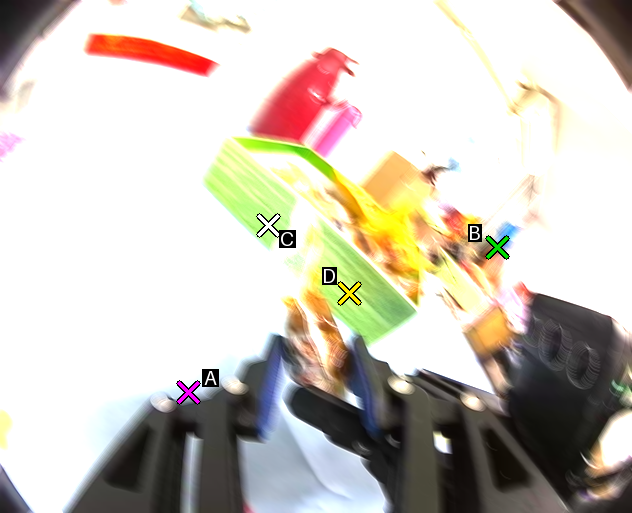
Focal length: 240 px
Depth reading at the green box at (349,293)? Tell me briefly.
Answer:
Estimated at 9.0 inches.
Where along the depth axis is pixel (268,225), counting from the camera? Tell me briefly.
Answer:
Roughly 9.3 inches from the viewpoint.
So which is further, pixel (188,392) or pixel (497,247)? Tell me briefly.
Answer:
Probably pixel (497,247).
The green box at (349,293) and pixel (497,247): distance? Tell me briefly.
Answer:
About 113.5 inches apart.
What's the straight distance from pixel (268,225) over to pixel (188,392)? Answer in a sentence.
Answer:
I'd say 6.8 inches.
